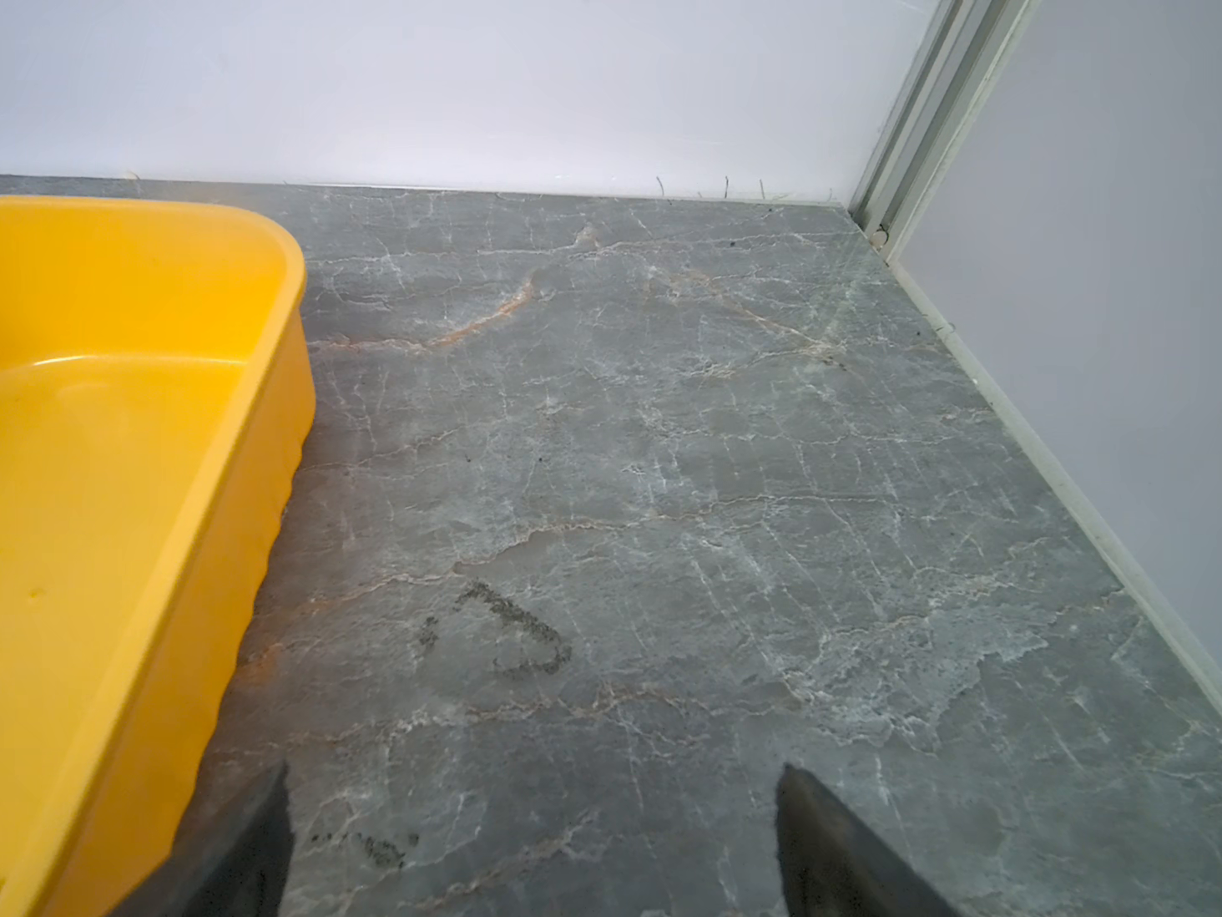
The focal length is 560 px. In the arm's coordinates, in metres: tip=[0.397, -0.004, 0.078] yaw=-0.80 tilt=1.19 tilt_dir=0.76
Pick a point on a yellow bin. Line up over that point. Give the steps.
Yellow bin: at (18, 398)
Where the gripper would land: (521, 873)
Error right in the image ≈ -0.205 m
Error up in the image ≈ 0.150 m
Image right, in the arm's axes = (cos(yaw), sin(yaw)) = (cos(-0.80), sin(-0.80)) = (0.697, -0.717)
Image up, in the arm's axes = (-sin(yaw), cos(yaw)) = (0.717, 0.697)
Move = error right × image right + error up × image up = -0.205 × (0.697, -0.717) + 0.150 × (0.717, 0.697) = (-0.035, 0.252) m
Target = tip + move = (0.397, -0.004) + (-0.035, 0.252) = (0.362, 0.248) m
Length of the move = √((-0.035)² + 0.252²) = 0.254 m
Lined up before the move (within 0.02 m)? 0.254 ≥ 0.02, so no
